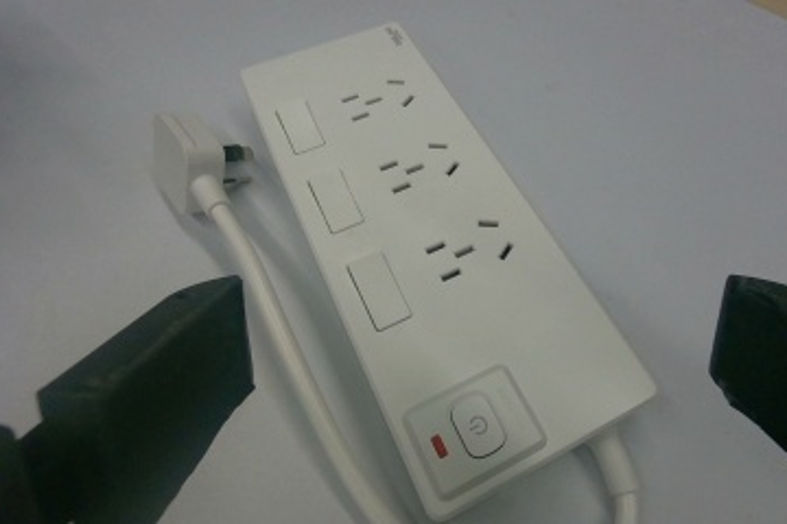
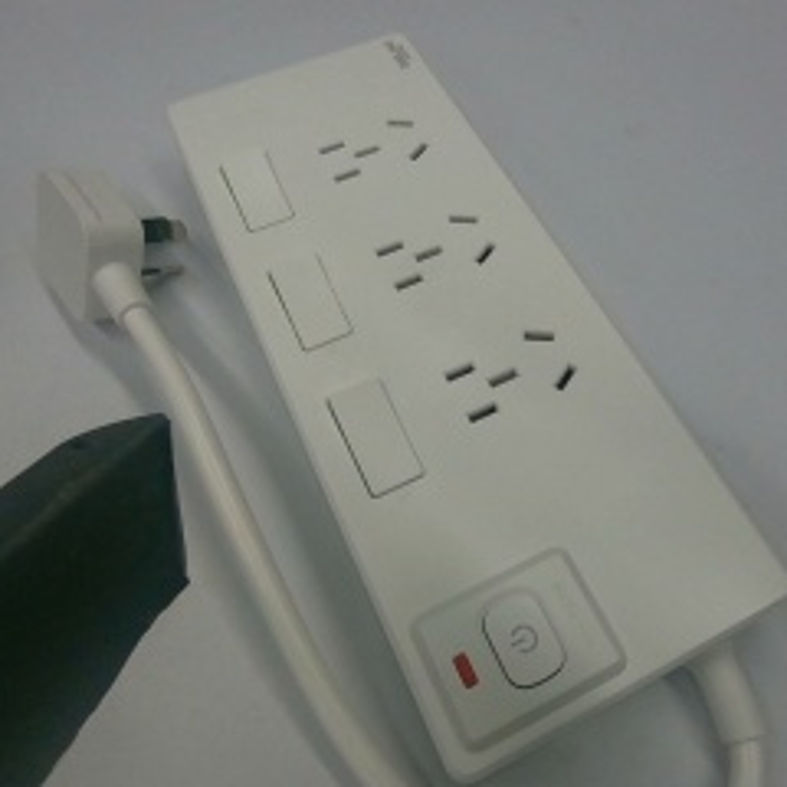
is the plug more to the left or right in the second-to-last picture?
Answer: left
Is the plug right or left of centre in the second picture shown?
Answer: left
